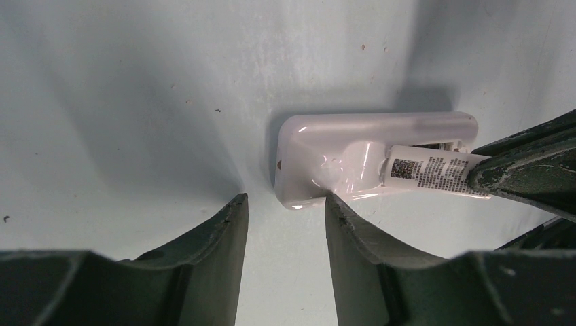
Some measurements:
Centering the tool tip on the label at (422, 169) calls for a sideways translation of 71 mm to the right.
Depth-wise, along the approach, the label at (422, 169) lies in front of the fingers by 14 mm.
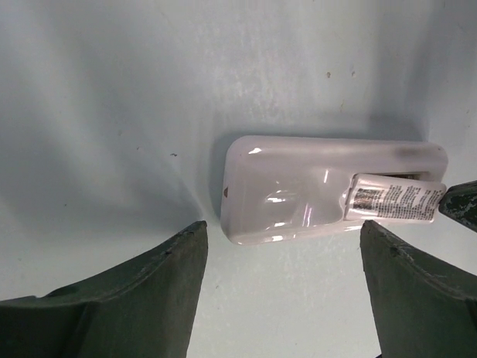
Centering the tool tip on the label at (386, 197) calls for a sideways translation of 51 mm to the right.
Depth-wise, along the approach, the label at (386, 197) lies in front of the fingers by 21 mm.
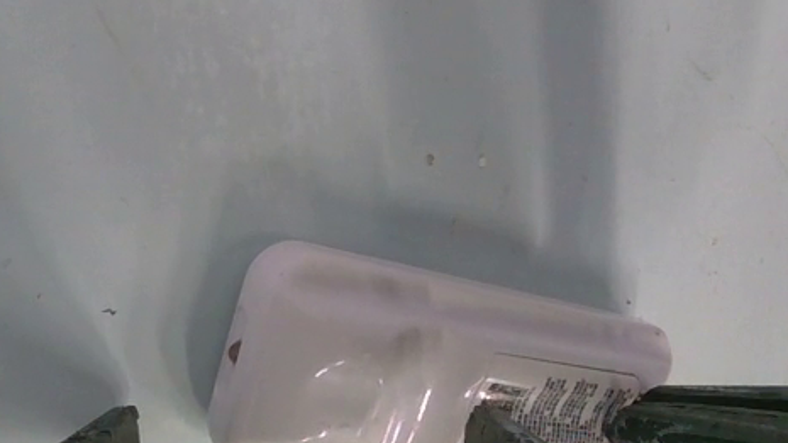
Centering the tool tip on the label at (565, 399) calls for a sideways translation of 65 mm to the right.
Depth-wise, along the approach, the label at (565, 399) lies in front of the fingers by 21 mm.
